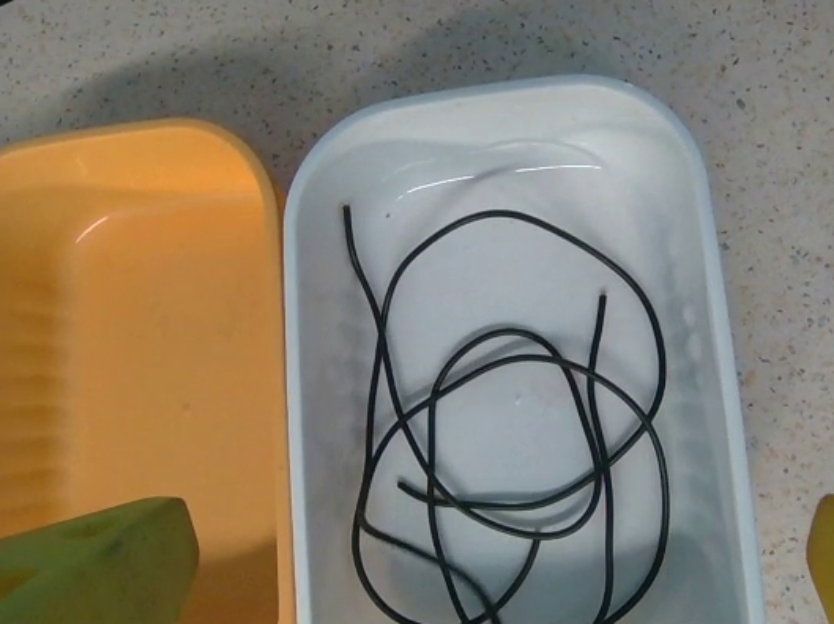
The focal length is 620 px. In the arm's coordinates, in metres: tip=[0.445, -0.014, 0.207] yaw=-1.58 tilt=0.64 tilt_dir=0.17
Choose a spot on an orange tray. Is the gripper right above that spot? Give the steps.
Orange tray: at (136, 372)
Where the gripper would land: (552, 447)
Offset right in the image ~ -0.210 m
Offset up in the image ~ 0.036 m
Image right, in the arm's axes = (cos(yaw), sin(yaw)) = (cos(-1.58), sin(-1.58)) = (-0.009, -1.000)
Image up, in the arm's axes = (-sin(yaw), cos(yaw)) = (1.000, -0.009)
Move = offset right * image right + offset up * image up = -0.210 * (-0.009, -1.000) + 0.036 * (1.000, -0.009) = (0.038, 0.210) m
New position = tip + move = (0.445, -0.014) + (0.038, 0.210) = (0.483, 0.196) m
Length of the move = sqrt(0.038**2 + 0.210**2) = 0.213 m
Lined up (within 0.02 m)? 0.213 >= 0.02, so no
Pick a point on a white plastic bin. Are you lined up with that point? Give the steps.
White plastic bin: at (588, 155)
Where the gripper would land: (552, 447)
Offset right in the image ~ 0.020 m
Offset up in the image ~ 0.128 m
Image right, in the arm's axes = (cos(yaw), sin(yaw)) = (cos(-1.58), sin(-1.58)) = (-0.009, -1.000)
Image up, in the arm's axes = (-sin(yaw), cos(yaw)) = (1.000, -0.009)
Move = offset right * image right + offset up * image up = 0.020 * (-0.009, -1.000) + 0.128 * (1.000, -0.009) = (0.128, -0.021) m
New position = tip + move = (0.445, -0.014) + (0.128, -0.021) = (0.573, -0.035) m
Length of the move = sqrt(0.128**2 + (-0.021)**2) = 0.130 m
Lined up (within 0.02 m)? 0.130 >= 0.02, so no
